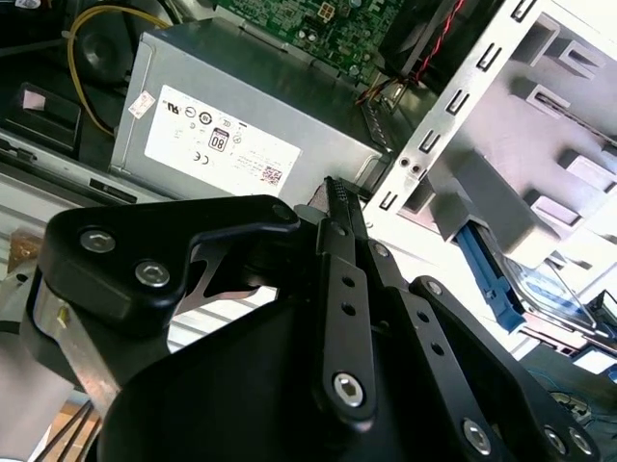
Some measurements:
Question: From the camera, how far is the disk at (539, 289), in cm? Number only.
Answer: 30.4

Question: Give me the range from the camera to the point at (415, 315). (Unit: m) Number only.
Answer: 0.092

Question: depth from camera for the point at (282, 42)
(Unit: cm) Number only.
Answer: 31.0

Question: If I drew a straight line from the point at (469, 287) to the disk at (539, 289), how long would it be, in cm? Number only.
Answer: 15.3

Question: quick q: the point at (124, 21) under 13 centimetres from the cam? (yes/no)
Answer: no

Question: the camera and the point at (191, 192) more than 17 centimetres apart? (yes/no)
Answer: yes

